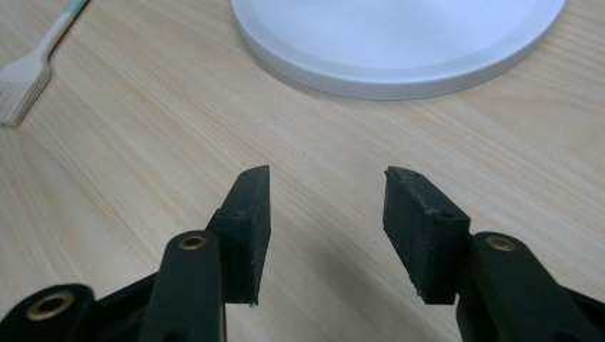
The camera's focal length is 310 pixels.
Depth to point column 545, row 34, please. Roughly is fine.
Its depth is about 0.17 m.
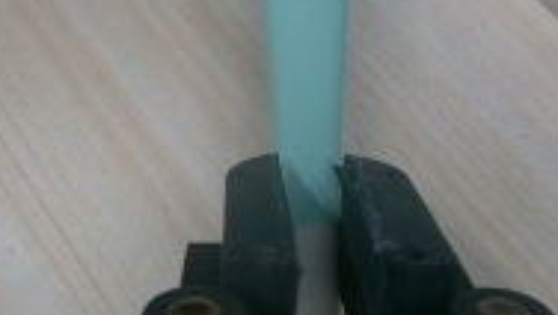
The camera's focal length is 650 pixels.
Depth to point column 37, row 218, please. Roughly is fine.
Its depth is about 0.13 m.
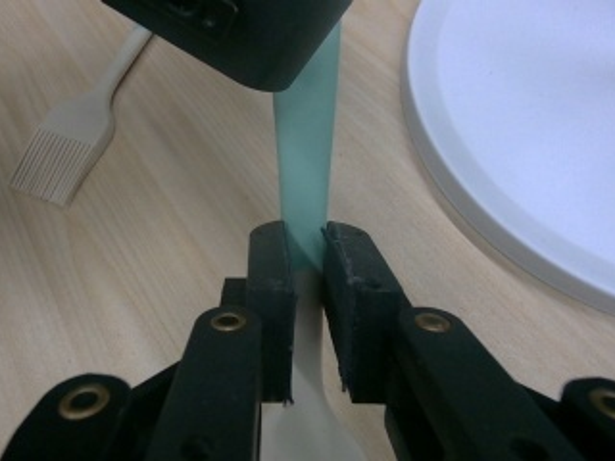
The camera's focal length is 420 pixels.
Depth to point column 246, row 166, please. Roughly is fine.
Its depth is about 0.17 m.
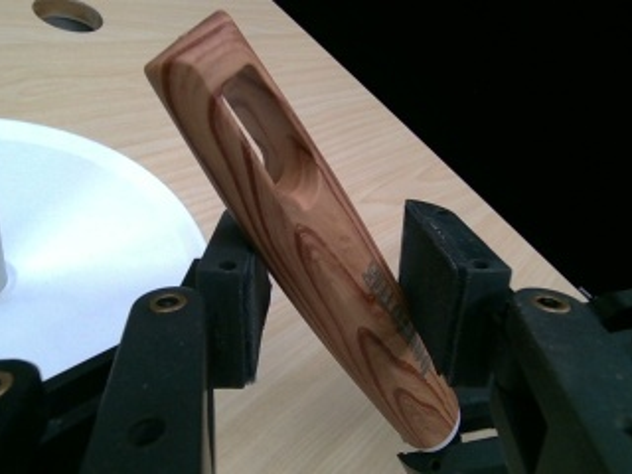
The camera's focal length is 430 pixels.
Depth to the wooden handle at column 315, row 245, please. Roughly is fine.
Its depth is about 0.09 m.
